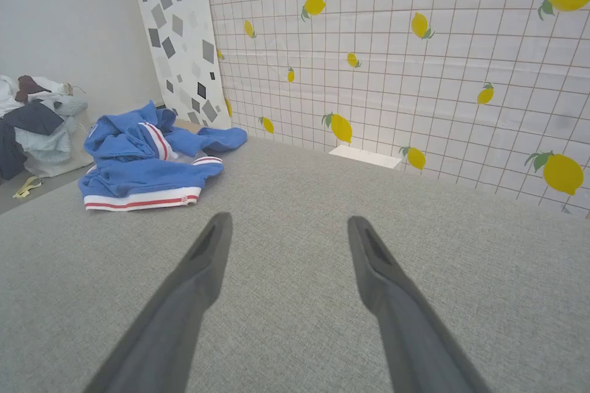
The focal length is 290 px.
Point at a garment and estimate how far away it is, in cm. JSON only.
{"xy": [134, 180], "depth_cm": 33.5}
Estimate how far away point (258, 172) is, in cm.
40.0
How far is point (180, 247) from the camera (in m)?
0.28
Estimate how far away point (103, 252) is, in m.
0.29
